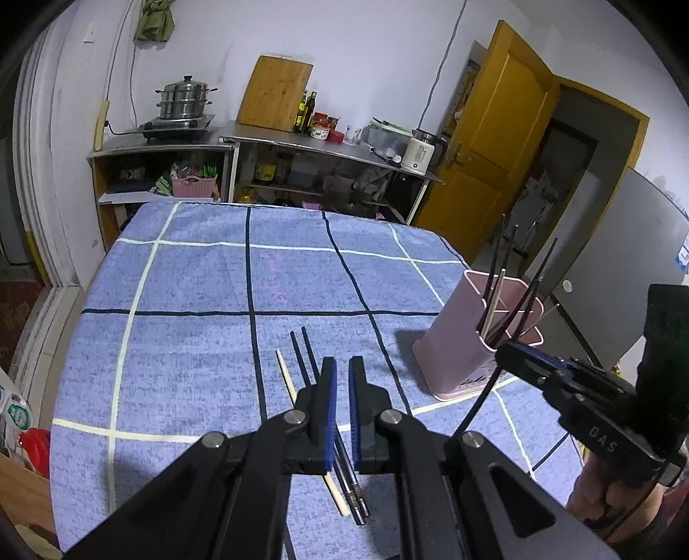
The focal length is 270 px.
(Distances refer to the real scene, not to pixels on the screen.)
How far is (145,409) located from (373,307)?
328 millimetres

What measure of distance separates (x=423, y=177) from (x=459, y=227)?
2.174ft

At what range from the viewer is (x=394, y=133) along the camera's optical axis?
4.151 ft

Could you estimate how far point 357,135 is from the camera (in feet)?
4.59

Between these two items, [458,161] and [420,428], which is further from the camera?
[458,161]

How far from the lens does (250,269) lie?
14.93 inches

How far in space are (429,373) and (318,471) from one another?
289mm

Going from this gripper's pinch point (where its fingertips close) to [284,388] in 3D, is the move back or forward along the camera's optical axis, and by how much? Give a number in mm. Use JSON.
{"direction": "forward", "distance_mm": 134}

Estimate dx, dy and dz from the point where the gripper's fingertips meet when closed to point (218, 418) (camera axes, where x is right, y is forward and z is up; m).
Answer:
(-0.117, 0.085, -0.083)

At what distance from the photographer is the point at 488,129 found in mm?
1205

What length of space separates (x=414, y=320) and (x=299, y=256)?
21.7 cm

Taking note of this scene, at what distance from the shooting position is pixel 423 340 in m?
0.35

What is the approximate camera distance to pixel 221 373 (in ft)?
0.83

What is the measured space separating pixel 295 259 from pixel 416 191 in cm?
121.5

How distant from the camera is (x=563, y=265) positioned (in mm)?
2076

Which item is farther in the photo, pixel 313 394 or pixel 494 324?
pixel 494 324

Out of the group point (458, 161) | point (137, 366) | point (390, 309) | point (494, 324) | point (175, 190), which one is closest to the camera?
point (137, 366)

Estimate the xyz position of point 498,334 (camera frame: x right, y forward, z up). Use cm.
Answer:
(20.1, 29.2, -4.9)

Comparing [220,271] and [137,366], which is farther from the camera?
[220,271]

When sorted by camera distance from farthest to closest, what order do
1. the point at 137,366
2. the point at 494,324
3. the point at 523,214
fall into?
1. the point at 523,214
2. the point at 494,324
3. the point at 137,366

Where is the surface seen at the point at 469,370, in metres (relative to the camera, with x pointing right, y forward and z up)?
(0.147, 0.269, -0.085)

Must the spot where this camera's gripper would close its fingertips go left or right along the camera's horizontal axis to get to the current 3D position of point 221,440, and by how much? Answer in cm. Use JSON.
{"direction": "left", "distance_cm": 3.4}

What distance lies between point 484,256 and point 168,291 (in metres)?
3.04

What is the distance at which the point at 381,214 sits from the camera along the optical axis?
166.3cm

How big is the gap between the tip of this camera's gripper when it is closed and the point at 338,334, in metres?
0.21

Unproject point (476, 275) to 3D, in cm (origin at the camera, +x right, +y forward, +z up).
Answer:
(16.5, 29.1, 2.5)

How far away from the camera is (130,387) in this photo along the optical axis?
0.643 ft
